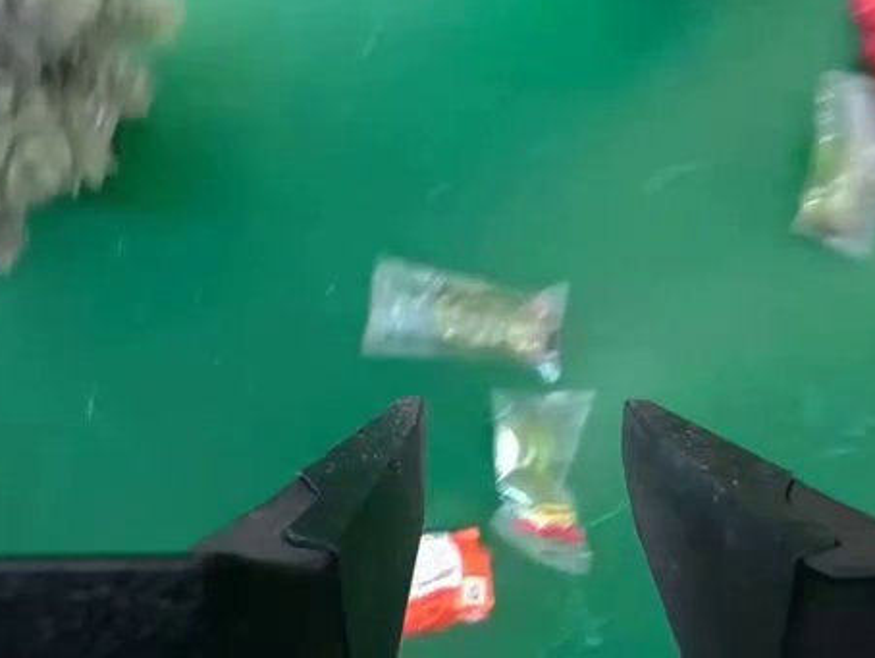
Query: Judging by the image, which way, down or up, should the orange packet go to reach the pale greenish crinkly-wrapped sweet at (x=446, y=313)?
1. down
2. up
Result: 2
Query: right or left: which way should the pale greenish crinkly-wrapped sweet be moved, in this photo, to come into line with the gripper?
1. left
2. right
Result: 2
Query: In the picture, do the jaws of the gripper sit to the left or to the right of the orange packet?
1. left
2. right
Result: 2
